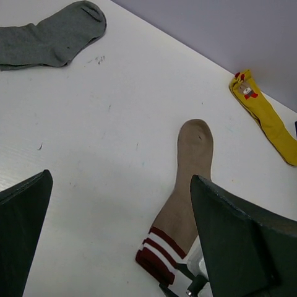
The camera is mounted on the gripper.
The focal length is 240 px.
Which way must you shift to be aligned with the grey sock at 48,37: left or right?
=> left
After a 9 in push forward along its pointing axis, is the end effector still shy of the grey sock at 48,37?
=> Yes.
